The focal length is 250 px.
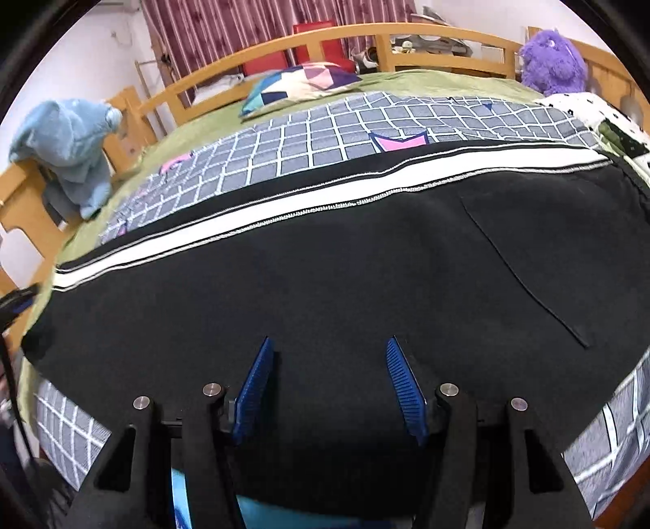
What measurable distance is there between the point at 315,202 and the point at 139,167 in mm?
989

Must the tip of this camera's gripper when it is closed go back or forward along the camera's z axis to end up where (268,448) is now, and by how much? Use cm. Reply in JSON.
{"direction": "back", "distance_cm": 2.7}

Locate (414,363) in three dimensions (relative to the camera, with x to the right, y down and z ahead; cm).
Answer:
(3.4, 3.5, 9.4)

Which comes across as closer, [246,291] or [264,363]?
[264,363]

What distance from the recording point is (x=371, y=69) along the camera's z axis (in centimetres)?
131.8

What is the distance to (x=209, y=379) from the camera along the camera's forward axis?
13.3cm

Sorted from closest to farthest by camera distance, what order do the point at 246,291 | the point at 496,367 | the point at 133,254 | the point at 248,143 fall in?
the point at 496,367
the point at 246,291
the point at 133,254
the point at 248,143

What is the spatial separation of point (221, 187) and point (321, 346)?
277mm

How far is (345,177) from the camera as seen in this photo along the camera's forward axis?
21.9 cm

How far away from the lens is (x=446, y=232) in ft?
0.527

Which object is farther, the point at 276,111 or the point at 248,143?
the point at 276,111

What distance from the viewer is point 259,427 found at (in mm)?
110

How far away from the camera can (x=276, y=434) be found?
0.107 meters

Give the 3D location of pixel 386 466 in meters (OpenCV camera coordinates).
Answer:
(0.026, 0.086, 0.089)

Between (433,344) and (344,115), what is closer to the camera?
(433,344)

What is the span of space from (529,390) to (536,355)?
0.067ft

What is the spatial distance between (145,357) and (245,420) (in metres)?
0.141

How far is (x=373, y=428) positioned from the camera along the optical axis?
0.335 ft

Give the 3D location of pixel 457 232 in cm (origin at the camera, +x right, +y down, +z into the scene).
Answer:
(9.0, -3.2, 15.8)

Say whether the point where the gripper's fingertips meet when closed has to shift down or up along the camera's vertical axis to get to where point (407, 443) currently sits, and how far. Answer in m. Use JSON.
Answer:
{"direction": "down", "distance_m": 0.040}

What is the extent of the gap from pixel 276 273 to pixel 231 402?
107mm

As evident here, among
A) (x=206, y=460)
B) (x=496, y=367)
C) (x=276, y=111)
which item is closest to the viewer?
(x=206, y=460)

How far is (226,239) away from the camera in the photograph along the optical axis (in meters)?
0.205

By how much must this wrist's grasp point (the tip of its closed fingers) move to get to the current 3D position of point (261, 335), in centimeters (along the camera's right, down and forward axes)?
(-4.3, -0.1, 1.7)

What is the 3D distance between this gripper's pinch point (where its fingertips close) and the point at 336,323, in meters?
0.017

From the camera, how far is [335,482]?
0.088 m

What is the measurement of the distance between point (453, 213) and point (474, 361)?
0.362 feet
